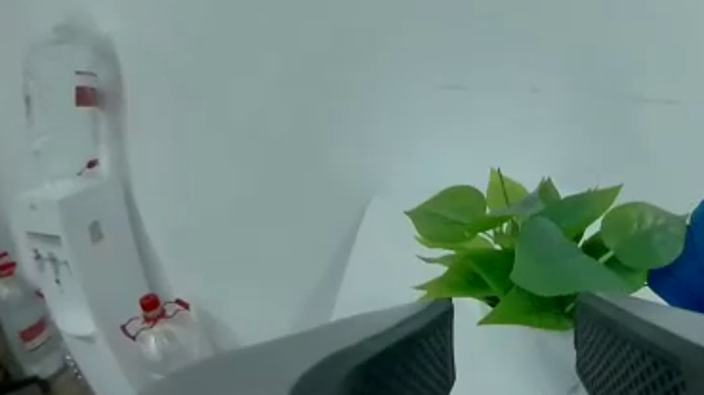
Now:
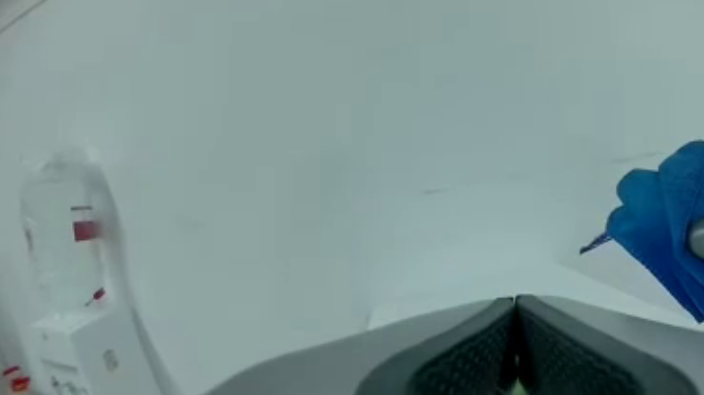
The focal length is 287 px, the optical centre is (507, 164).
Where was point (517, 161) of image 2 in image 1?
[543, 74]
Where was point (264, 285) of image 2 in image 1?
[268, 159]
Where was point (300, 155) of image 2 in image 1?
[326, 30]
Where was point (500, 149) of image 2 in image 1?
[528, 59]
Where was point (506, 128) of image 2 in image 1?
[537, 40]
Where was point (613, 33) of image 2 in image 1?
out of view
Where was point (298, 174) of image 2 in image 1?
[321, 49]
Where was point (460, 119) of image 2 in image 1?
[494, 21]
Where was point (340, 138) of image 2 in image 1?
[370, 19]
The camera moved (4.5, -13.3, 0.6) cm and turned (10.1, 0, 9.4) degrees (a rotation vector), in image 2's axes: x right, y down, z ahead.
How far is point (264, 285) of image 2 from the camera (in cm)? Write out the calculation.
Match in image 1: (268, 159)
Lens distortion: too large to triangulate
Depth ≈ 63.5 cm
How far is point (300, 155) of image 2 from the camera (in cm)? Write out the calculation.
Match in image 1: (326, 30)
Lens distortion: too large to triangulate
Depth ≈ 70.5 cm
